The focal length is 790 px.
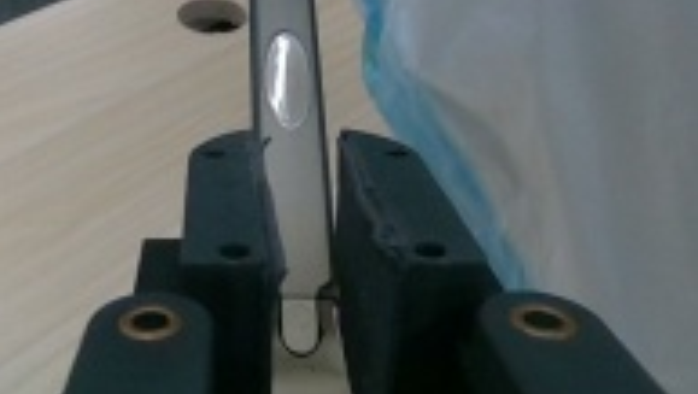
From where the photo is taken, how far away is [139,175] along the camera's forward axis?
41.0 cm

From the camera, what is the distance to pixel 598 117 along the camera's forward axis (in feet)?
0.713

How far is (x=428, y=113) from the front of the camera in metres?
0.264

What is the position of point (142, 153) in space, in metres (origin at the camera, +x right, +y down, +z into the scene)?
(-0.114, -0.024, 0.422)

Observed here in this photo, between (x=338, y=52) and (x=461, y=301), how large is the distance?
1.494ft

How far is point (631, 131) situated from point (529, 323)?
149 mm

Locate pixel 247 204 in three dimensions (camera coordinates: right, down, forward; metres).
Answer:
(-0.012, 0.001, 0.088)

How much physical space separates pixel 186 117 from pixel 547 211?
263 mm

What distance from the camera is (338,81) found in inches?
19.63

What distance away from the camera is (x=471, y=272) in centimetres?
8.0

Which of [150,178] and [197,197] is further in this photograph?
[150,178]

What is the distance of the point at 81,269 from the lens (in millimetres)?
361

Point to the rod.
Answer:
[280, 16]

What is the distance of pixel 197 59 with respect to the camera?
1.613ft

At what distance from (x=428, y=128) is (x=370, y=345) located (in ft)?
0.624

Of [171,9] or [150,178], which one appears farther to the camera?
[171,9]

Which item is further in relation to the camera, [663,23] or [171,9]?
[171,9]

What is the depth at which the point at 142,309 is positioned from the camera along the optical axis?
7.2 cm
